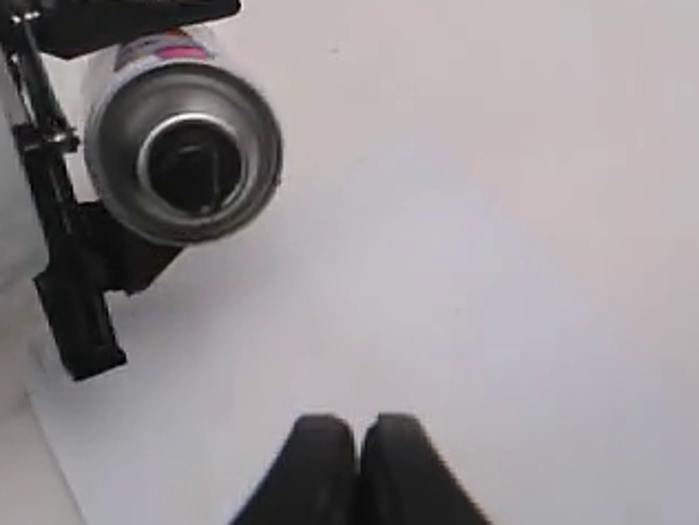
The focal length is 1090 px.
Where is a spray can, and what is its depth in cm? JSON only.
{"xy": [182, 140], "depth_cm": 32.7}
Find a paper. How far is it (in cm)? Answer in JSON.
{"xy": [383, 291], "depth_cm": 48.5}
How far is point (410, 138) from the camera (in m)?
0.534
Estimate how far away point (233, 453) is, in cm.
45.2
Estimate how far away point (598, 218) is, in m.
0.488
